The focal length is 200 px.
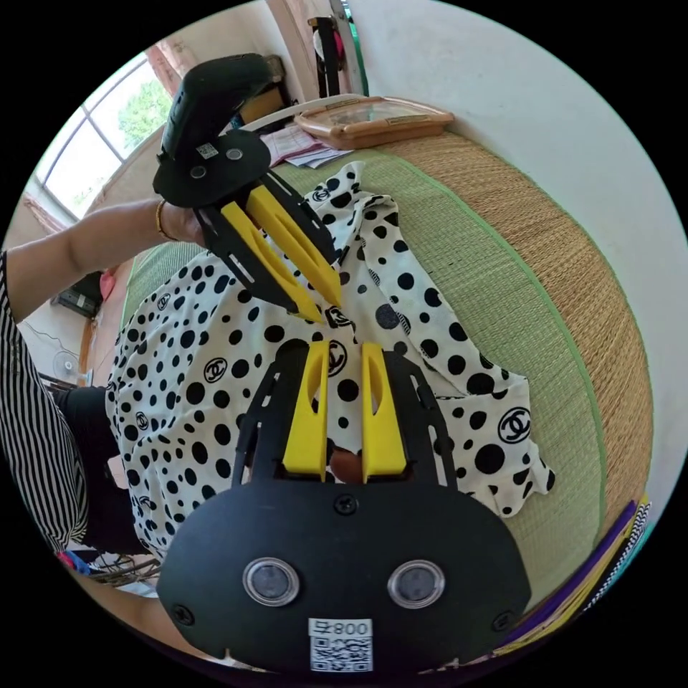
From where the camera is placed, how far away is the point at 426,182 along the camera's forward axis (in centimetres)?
24.8

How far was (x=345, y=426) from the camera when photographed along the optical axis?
17.5 centimetres

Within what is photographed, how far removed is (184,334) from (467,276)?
0.393m

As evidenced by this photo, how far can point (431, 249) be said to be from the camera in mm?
213

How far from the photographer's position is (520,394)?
0.141m

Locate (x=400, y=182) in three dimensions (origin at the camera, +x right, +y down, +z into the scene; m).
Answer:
(0.090, -0.278, 0.255)

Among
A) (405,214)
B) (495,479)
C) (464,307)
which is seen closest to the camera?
(495,479)

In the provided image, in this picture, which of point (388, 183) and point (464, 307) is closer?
point (464, 307)

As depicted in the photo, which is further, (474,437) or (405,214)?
(405,214)

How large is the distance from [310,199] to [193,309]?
0.816ft

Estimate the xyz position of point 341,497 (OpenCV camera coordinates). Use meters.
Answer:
(-0.001, 0.041, 0.046)

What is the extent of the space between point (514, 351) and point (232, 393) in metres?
0.315

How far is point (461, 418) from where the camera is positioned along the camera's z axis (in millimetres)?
157

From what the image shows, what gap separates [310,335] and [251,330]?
80 millimetres

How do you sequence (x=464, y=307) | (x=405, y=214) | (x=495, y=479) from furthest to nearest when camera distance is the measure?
1. (x=405, y=214)
2. (x=464, y=307)
3. (x=495, y=479)

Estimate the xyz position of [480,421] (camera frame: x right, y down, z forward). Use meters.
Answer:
(0.122, 0.065, 0.151)

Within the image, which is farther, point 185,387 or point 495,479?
point 185,387

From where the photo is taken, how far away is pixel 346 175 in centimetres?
23.0

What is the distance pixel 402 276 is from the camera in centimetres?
20.5

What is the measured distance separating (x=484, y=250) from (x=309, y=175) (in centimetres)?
35.4

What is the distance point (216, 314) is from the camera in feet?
0.773

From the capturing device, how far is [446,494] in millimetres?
45

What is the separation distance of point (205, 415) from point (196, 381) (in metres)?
0.048
